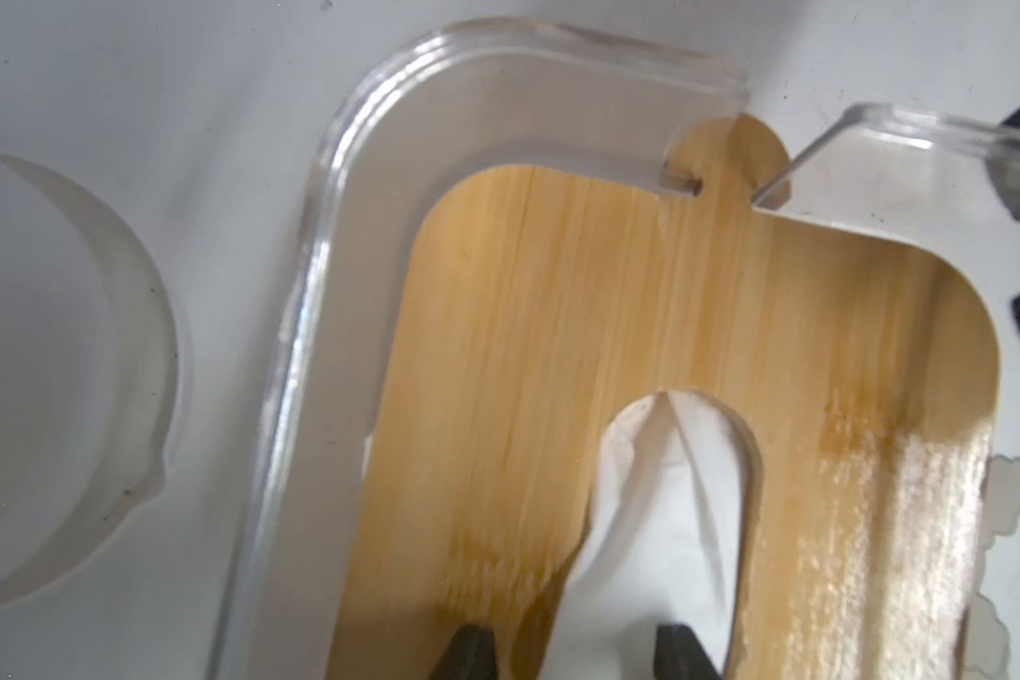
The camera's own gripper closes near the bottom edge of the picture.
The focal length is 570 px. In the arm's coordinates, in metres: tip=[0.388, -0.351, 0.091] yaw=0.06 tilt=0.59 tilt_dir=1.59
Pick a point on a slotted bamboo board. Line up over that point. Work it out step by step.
Slotted bamboo board: at (590, 292)
Spot straight below the gripper: (578, 648)
Offset right in the picture ~ 0.001 m
Offset up in the picture ~ 0.056 m
Picture right, in the arm's axes = (cos(yaw), sin(yaw)) = (cos(0.06), sin(0.06)) = (0.998, 0.060)
Picture up, in the arm's axes = (-sin(yaw), cos(yaw)) = (-0.060, 0.998)
Move = offset right * picture right + offset up * picture up = 0.001 * (0.998, 0.060) + 0.056 * (-0.060, 0.998) = (-0.002, 0.056) m
Target = tip + move = (0.388, -0.351) + (-0.002, 0.056) = (0.386, -0.295) m
Length of the move = sqrt((-0.002)**2 + 0.056**2) = 0.056 m
Already lined up (within 0.02 m)? 0.056 >= 0.02, so no
